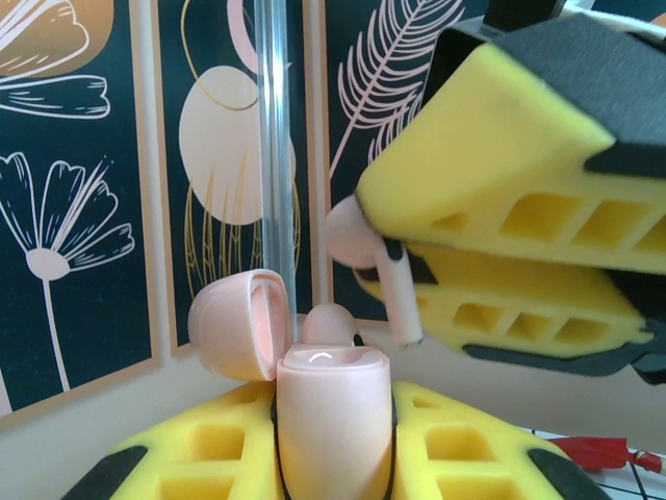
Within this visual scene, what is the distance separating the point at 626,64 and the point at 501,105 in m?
0.027

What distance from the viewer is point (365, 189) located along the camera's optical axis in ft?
0.262

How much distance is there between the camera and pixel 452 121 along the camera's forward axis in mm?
74

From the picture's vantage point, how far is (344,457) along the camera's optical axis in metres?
0.065

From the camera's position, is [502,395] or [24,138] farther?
[502,395]

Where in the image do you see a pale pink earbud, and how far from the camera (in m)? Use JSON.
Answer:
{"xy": [359, 242], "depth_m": 0.082}

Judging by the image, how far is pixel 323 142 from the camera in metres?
0.707

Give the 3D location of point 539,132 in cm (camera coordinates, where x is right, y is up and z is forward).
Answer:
(3.2, 1.8, 6.2)

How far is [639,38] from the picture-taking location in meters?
0.094

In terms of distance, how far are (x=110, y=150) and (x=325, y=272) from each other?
388mm

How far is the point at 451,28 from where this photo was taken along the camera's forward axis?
0.478 ft

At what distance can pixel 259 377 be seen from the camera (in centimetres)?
7.8

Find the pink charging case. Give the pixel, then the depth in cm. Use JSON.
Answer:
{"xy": [333, 411], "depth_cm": 6.7}

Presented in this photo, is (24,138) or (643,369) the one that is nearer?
(643,369)

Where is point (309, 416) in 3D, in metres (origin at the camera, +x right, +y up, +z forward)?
(-0.004, -0.027, 0.067)

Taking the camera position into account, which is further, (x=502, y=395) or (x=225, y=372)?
(x=502, y=395)

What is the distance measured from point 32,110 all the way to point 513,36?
0.462 meters

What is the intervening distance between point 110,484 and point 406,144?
0.073 m

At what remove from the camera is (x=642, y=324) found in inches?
3.47
